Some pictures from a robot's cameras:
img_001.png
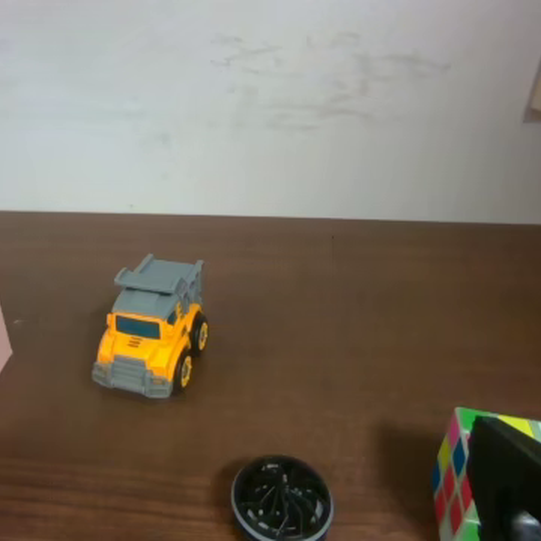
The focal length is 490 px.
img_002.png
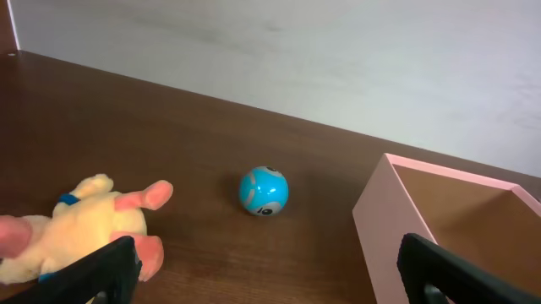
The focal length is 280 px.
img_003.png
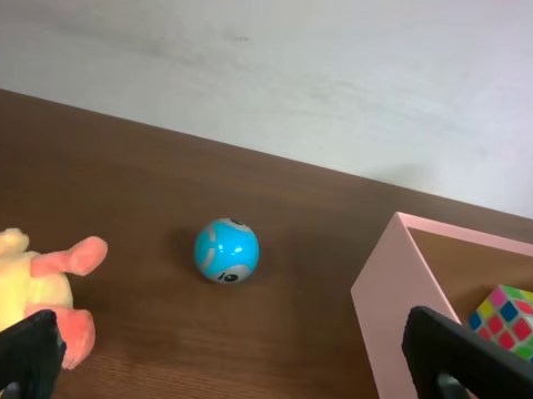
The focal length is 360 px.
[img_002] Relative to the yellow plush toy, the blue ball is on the right in the image.
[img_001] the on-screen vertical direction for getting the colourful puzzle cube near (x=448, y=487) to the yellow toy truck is up
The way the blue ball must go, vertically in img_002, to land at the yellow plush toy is down.
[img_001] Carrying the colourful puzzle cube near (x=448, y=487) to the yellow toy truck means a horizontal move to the left in the frame.
